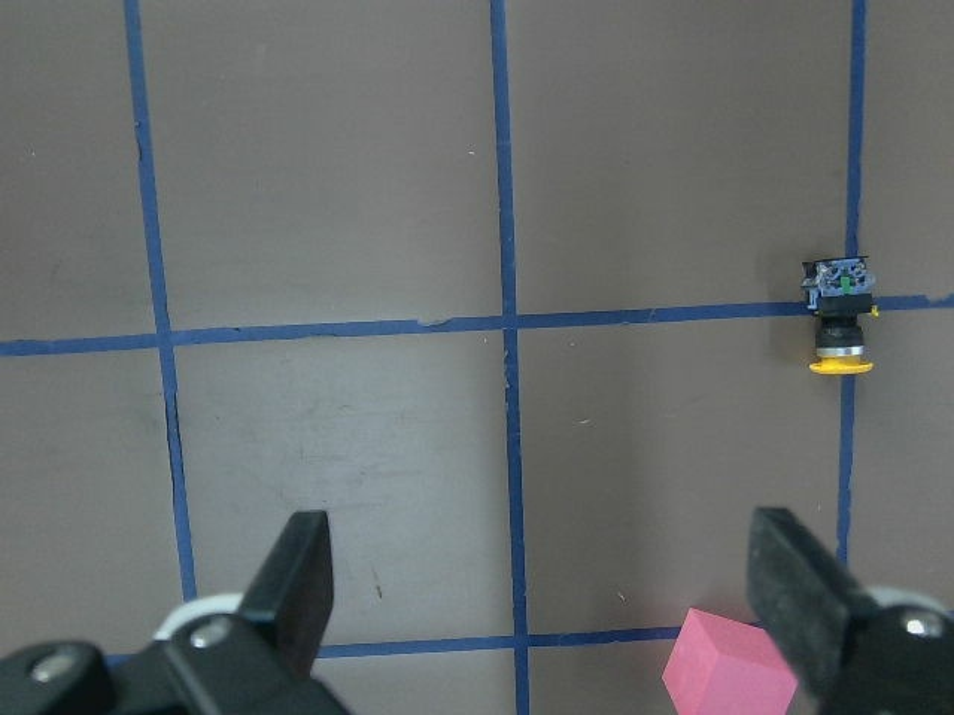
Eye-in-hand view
**Question:** In the left-right direction, how far is the pink cube from the fingers?
**Answer:** Right 5.4 inches.

**Question:** Along the hand's up/down axis, how far is the pink cube from the gripper's pointing line?
**Answer:** Down 8.8 inches.

**Question:** How far ahead of the fingertips, in the direction they point, is the pink cube?
**Answer:** About 10.1 inches.

